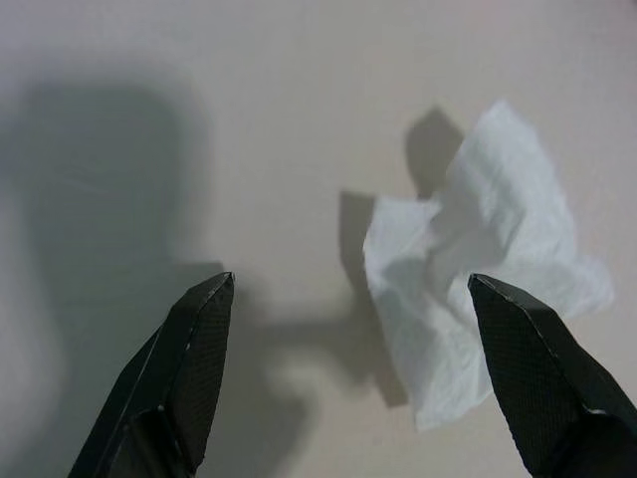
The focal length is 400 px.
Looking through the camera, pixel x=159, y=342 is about 3 inches away.
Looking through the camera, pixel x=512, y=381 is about 3 inches away.
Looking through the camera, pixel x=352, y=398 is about 5 inches away.
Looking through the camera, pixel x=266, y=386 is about 5 inches away.
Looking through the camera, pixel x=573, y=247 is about 5 inches away.
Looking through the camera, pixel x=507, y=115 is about 5 inches away.
